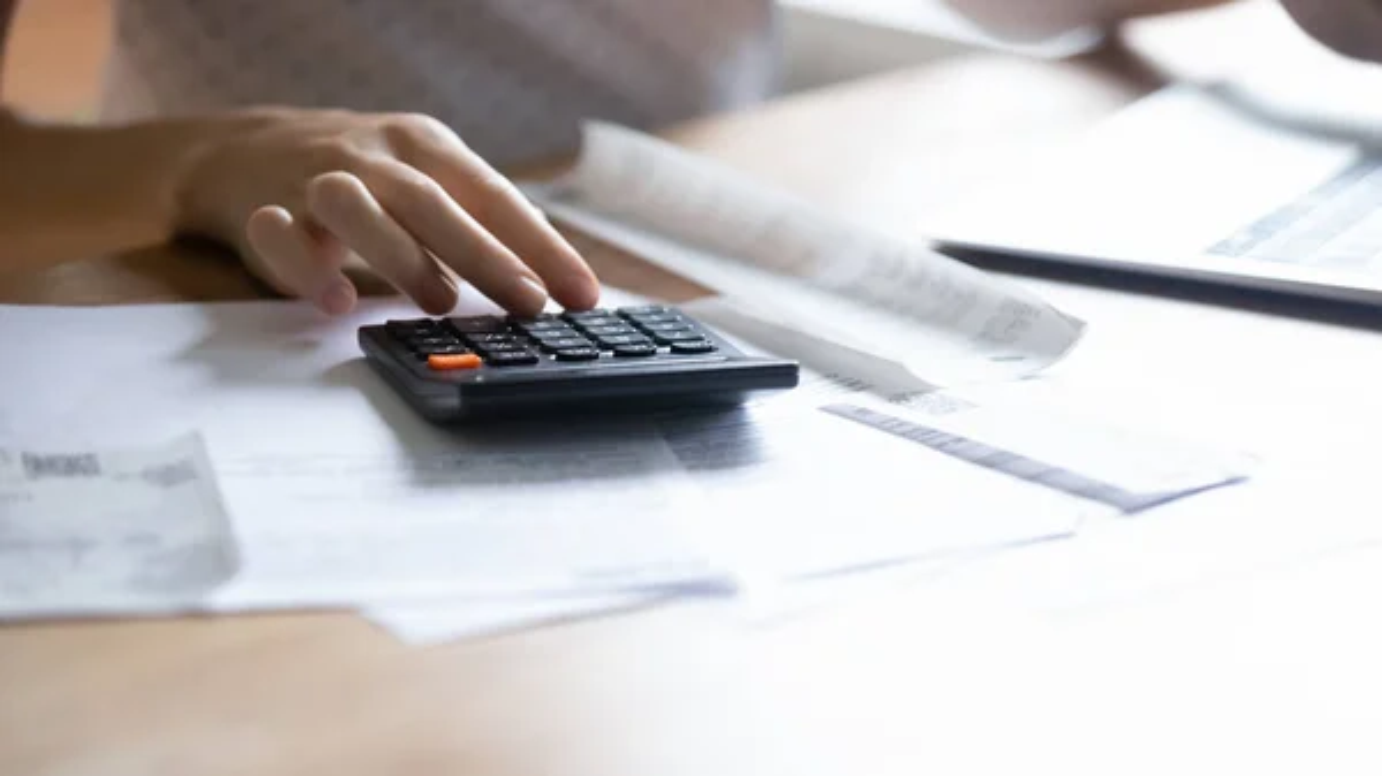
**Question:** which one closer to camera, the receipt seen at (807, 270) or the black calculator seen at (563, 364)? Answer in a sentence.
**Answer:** Comparing how far the receipt seen at (807, 270) and the black calculator seen at (563, 364) are from the camera, the nearer is the black calculator.

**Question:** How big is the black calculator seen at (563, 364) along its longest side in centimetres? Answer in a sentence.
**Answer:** The longest visible dimension of the black calculator seen at (563, 364) is 13 centimetres.

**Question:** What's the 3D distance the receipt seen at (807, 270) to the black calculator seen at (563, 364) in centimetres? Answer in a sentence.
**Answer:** In the real scene, the receipt seen at (807, 270) and the black calculator seen at (563, 364) are separated by 22 centimetres, point to point.

